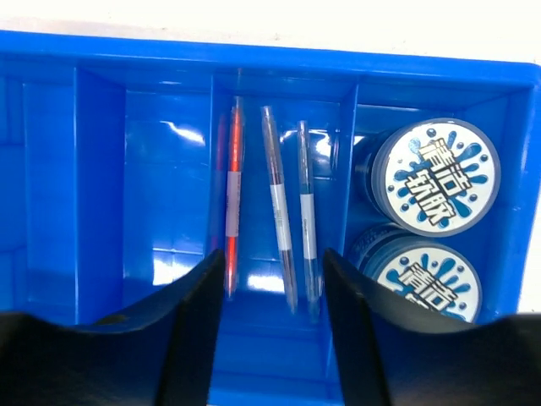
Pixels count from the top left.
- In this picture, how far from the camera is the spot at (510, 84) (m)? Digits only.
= 0.160
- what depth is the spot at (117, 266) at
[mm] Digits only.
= 258
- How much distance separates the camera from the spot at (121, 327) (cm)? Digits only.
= 6.1
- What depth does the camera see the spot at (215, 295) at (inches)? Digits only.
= 4.7
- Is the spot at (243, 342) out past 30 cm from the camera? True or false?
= False.
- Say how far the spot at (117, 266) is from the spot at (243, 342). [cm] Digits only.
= 11.4
